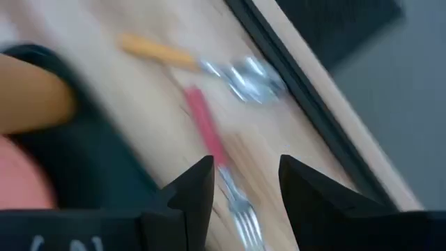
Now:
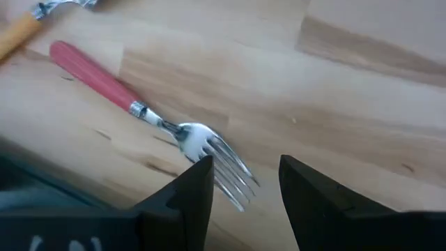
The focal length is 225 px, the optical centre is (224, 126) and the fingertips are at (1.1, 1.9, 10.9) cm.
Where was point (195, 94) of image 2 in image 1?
[253, 180]
